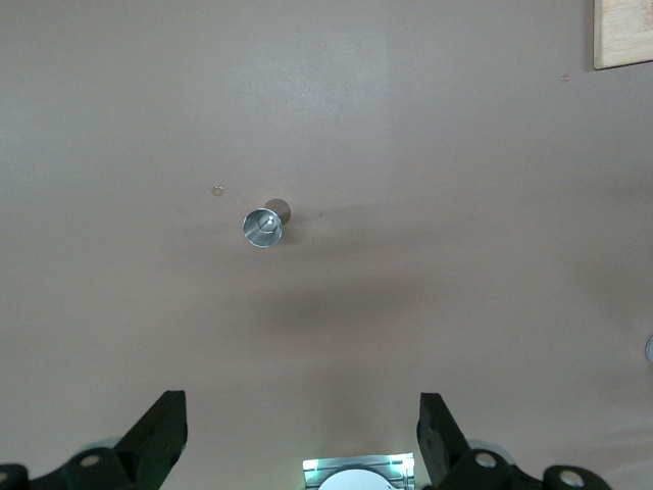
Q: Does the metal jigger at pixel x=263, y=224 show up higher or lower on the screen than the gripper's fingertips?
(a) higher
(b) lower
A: a
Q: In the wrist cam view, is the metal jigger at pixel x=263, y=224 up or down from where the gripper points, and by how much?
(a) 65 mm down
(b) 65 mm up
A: b
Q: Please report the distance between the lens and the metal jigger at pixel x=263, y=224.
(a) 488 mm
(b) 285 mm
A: a
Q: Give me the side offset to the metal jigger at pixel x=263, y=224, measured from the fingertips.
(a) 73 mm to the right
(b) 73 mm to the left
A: b
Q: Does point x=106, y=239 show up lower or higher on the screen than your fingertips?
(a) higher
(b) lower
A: a
